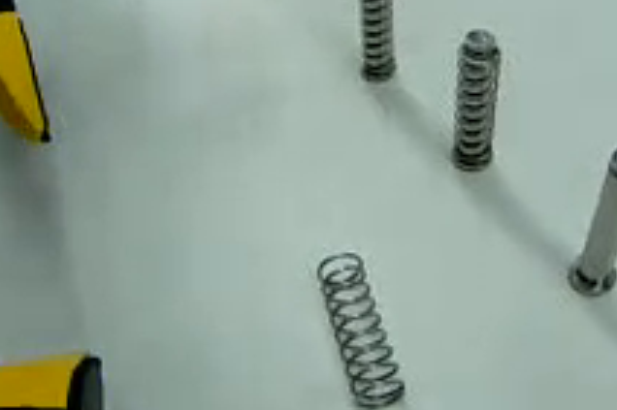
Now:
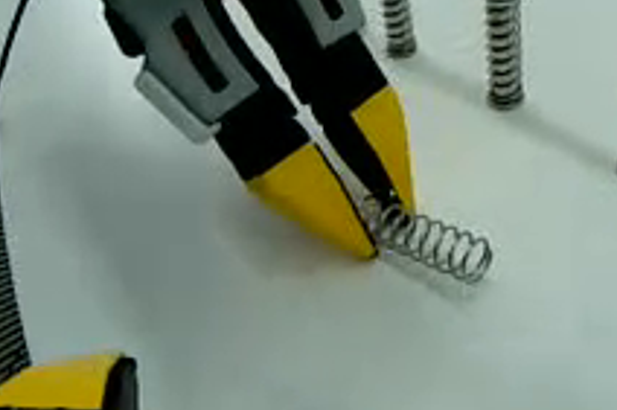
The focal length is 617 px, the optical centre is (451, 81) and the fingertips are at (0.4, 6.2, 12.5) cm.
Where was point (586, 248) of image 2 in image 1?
[514, 368]
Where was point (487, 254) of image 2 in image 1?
[399, 387]
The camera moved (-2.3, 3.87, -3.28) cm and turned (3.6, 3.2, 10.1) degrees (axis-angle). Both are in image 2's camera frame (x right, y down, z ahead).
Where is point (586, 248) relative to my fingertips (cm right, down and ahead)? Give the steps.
Same point in image 1: (514, 368)
Lens distortion: too large to triangulate
Depth by eye ≈ 21.0 cm
Right of the camera ≈ 4.8 cm
Down from the camera ≈ 5.9 cm
From the fingertips = (right, down, depth) - fingertips = (4.8, 5.9, 21.0) - (0.4, 6.2, 12.5) = (4.4, -0.3, 8.5) cm
Would closing now pinch that exact spot? no
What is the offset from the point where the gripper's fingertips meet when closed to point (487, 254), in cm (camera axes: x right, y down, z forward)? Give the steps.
Same point in image 1: (399, 387)
Lens distortion: too large to triangulate
Depth by eye ≈ 20.3 cm
Right of the camera ≈ 1.2 cm
Down from the camera ≈ 5.9 cm
From the fingertips = (right, down, depth) - fingertips = (1.2, 5.9, 20.3) - (0.4, 6.2, 12.5) = (0.8, -0.3, 7.8) cm
Would closing now pinch that exact spot? no
